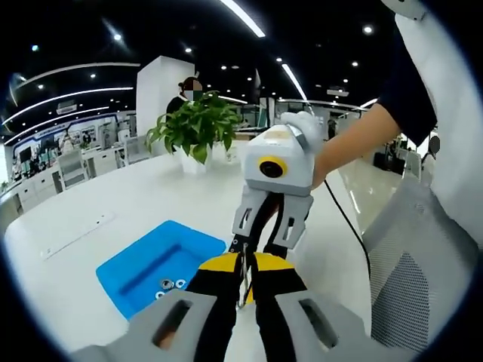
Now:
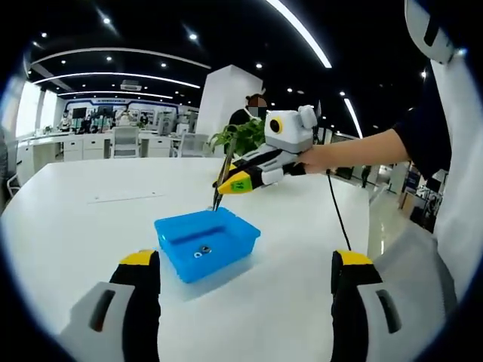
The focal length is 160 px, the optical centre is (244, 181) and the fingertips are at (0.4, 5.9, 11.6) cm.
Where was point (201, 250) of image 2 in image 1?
[162, 287]
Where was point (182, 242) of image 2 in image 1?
[135, 285]
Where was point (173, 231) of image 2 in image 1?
[120, 275]
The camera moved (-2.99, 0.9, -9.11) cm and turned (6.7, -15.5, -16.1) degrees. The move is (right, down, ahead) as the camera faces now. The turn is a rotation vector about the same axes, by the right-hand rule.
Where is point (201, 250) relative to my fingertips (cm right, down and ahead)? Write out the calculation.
In image 1: (162, 287)
Lens distortion: too large to triangulate
Estimated depth ≈ 27.2 cm
Right of the camera ≈ -8.1 cm
Down from the camera ≈ 13.0 cm
Offset = (right, down, depth) − fingertips = (-8.1, 13.0, 27.2) − (0.4, 5.9, 11.6) = (-8.5, 7.1, 15.6) cm
Between the fingers? no
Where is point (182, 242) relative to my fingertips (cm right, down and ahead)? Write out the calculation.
In image 1: (135, 285)
Lens distortion: too large to triangulate
Estimated depth ≈ 28.3 cm
Right of the camera ≈ -12.4 cm
Down from the camera ≈ 12.1 cm
Offset = (right, down, depth) − fingertips = (-12.4, 12.1, 28.3) − (0.4, 5.9, 11.6) = (-12.8, 6.2, 16.7) cm
Between the fingers? no
